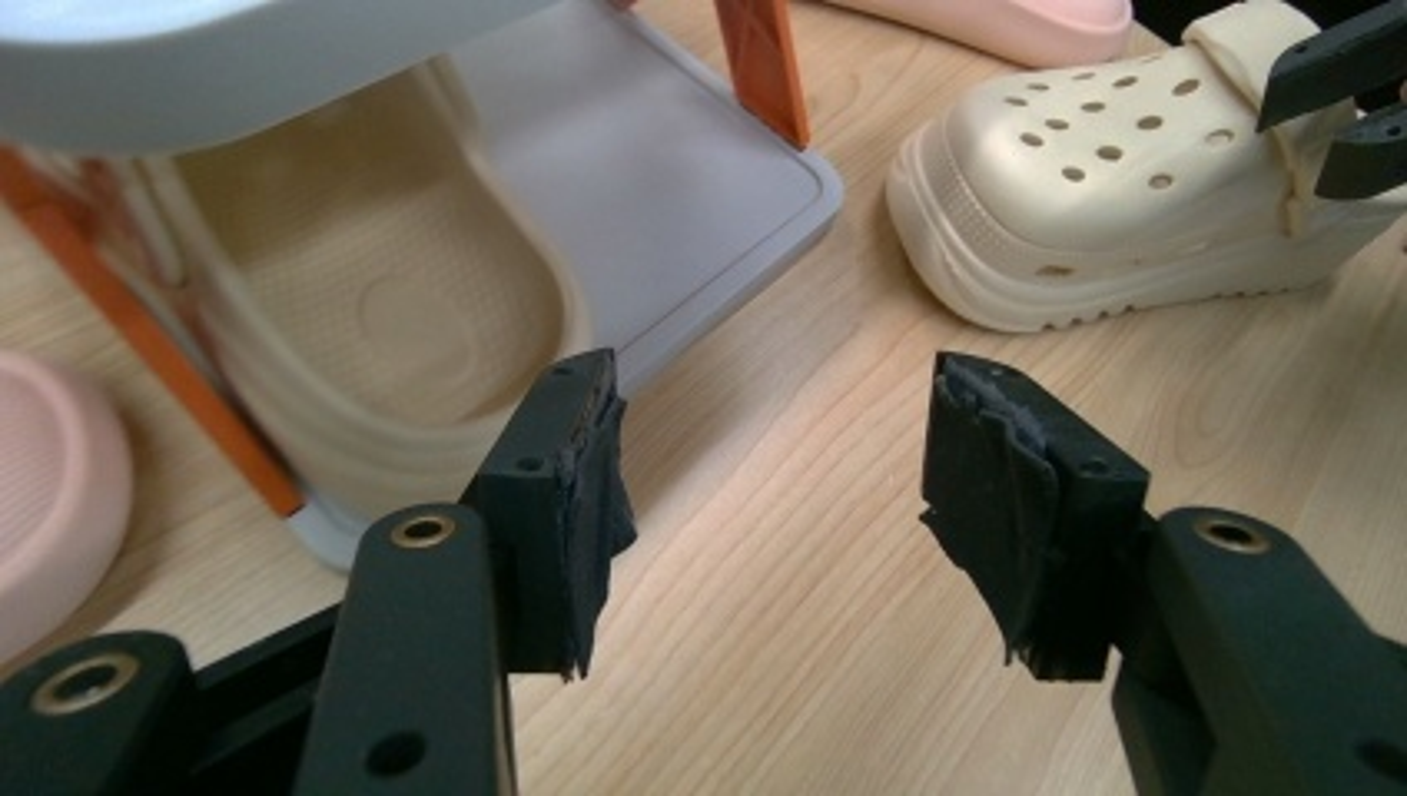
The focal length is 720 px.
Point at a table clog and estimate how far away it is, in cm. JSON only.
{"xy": [1129, 184], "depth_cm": 25.6}
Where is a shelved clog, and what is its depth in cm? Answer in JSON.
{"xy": [379, 313], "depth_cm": 19.8}
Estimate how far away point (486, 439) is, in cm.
16.8
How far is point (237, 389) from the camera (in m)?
0.179
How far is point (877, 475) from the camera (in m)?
0.253
